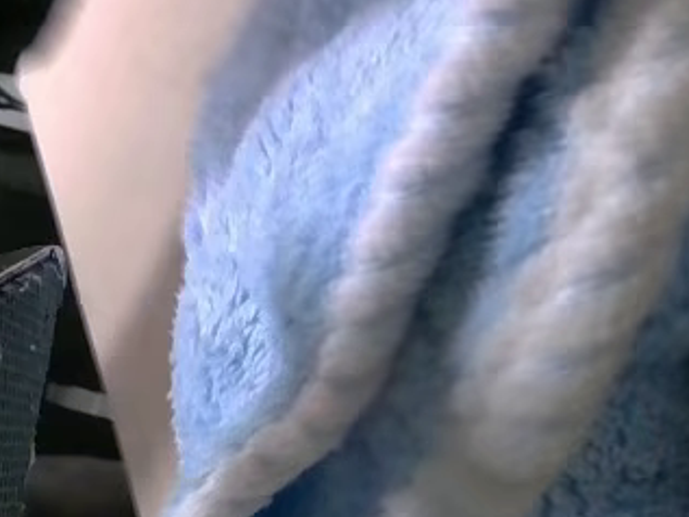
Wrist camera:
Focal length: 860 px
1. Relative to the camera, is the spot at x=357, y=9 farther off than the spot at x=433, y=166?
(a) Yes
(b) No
(a) Yes
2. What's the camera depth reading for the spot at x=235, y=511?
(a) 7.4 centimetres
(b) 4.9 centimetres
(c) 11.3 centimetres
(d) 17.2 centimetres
(a) 7.4 centimetres
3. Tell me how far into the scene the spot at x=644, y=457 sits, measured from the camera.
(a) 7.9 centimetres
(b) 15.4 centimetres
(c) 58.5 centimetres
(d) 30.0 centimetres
(a) 7.9 centimetres
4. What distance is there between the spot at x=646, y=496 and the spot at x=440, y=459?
2.6 centimetres
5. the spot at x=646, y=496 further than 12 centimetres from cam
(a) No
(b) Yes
(a) No
